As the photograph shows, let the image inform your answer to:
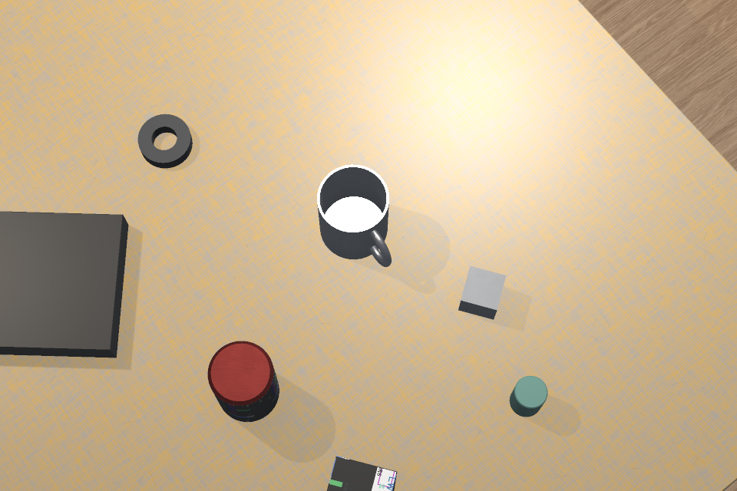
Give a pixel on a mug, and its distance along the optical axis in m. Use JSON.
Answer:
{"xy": [355, 209], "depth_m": 1.621}

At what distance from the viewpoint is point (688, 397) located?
5.094 ft

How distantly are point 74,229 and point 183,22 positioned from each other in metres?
0.325

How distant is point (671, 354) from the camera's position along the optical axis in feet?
5.148

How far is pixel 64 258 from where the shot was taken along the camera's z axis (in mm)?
1562

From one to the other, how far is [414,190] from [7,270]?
1.663 ft

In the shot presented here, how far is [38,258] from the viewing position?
1.562 m

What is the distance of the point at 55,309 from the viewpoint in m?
1.543

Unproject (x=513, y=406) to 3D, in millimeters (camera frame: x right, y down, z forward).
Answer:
(171, 189, 1528)

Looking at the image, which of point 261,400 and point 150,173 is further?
point 150,173

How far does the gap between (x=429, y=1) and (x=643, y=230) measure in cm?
41.3

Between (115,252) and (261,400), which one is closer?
(261,400)

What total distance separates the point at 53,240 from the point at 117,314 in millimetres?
120

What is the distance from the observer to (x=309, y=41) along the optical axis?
1697 mm

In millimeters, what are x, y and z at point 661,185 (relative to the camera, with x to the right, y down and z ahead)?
(370, -76, 1637)

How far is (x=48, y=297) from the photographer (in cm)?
154.7

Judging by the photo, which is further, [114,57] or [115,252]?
[114,57]

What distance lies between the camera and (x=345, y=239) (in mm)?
1534
